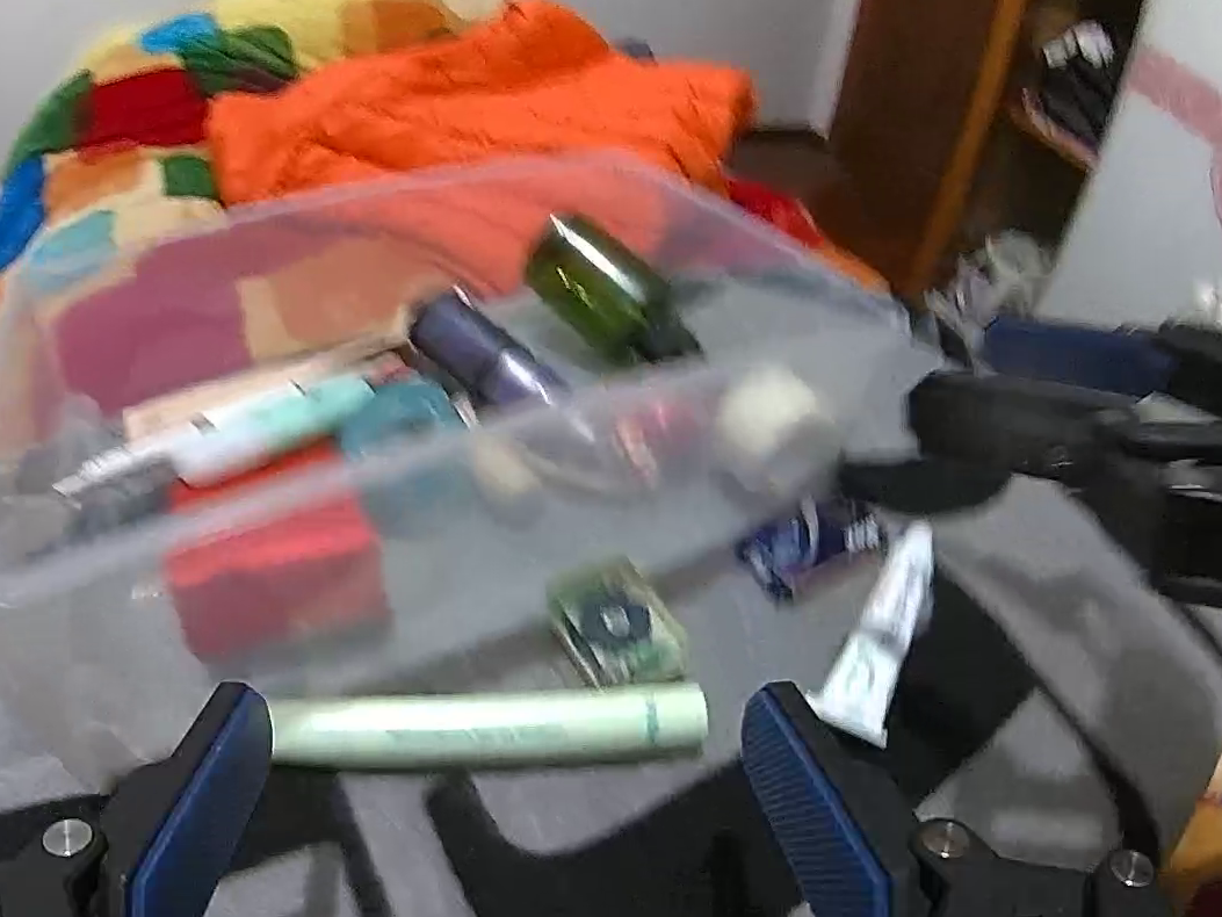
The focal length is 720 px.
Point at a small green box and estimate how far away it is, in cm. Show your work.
Pixel: (617, 632)
Edge pixels: (572, 660), (664, 606)
Apparent span = √((664 − 572)² + (660 − 606)²) = 107 px
Real span ≈ 2.8 cm
Depth = focal length × real span ÷ apparent span = 720 × 2.8 ÷ 107 = 18.8 cm
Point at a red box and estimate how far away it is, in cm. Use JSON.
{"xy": [277, 568], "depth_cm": 13.7}
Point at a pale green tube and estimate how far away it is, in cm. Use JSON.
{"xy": [492, 733], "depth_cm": 15.8}
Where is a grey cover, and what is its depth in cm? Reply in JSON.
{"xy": [324, 916], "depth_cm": 13.5}
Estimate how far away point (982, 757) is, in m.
0.159
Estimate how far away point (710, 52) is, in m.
1.830
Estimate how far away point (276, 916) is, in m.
0.134
